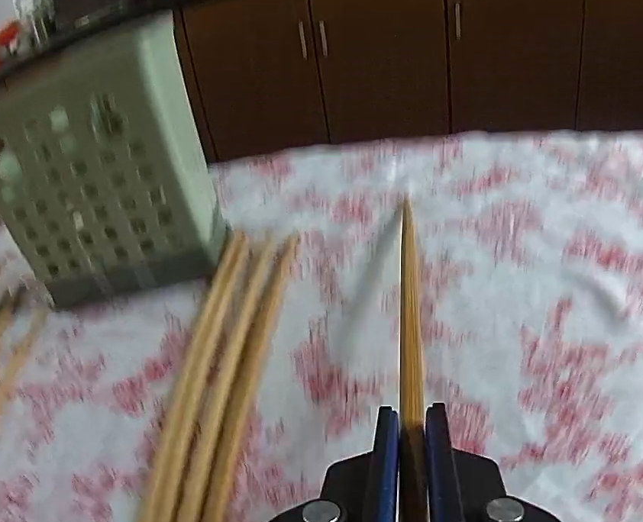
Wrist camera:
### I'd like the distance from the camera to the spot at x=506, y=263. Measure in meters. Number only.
0.24

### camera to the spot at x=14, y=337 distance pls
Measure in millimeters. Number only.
273

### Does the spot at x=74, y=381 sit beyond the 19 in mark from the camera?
no

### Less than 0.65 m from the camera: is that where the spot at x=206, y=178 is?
yes

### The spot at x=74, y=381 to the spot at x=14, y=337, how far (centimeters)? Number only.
9

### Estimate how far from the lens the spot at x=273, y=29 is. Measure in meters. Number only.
1.26

